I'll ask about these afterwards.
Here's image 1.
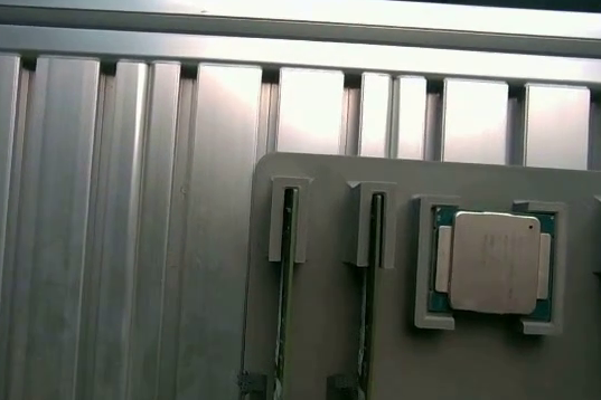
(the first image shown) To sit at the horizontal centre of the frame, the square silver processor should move left.
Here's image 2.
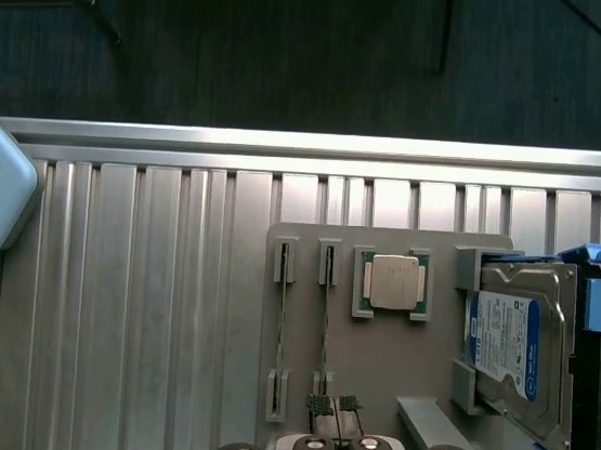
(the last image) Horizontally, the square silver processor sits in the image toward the right.
